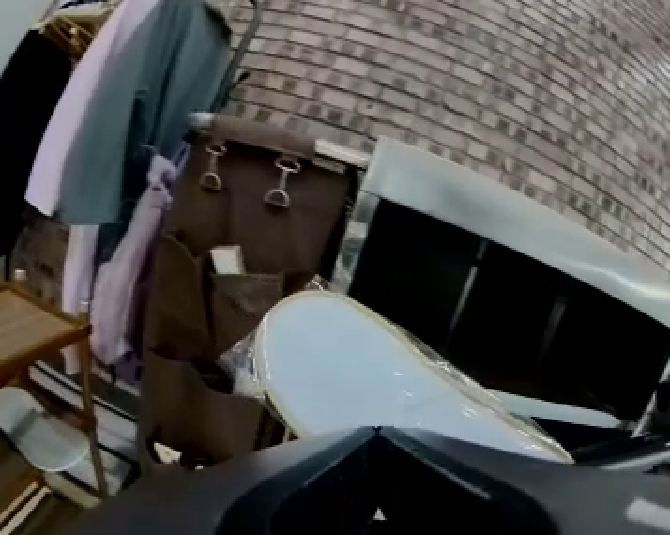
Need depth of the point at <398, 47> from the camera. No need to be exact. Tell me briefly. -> 81 cm.
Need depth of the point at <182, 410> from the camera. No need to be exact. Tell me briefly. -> 42 cm.
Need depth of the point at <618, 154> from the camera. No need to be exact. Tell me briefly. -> 77 cm.
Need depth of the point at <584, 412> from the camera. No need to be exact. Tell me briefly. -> 40 cm.
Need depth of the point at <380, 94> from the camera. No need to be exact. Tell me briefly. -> 84 cm.
